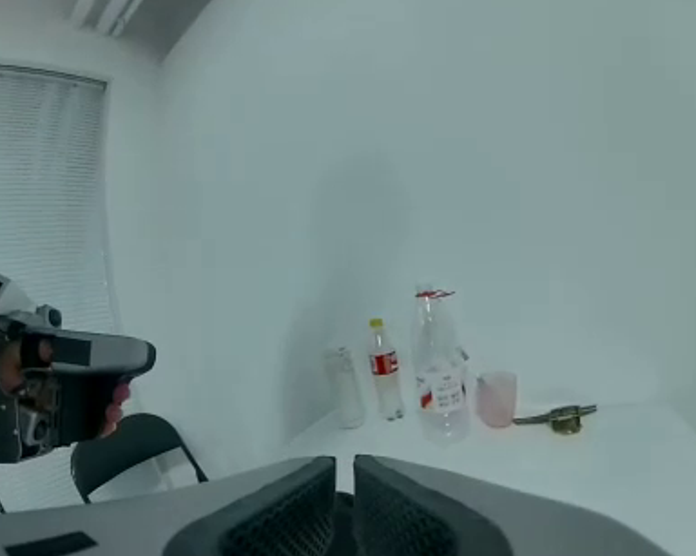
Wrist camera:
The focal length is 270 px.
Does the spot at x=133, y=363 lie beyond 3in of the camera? Yep
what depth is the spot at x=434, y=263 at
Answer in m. The spot at x=434, y=263 sits about 0.575m away.
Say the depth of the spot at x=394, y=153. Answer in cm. Roughly 61.3cm.
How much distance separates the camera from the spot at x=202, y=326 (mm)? It's 996mm away.
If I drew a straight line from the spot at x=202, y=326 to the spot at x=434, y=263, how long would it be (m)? Best guess: 0.900m.
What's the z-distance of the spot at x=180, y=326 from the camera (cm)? The camera is 104.9cm from the spot at x=180, y=326.
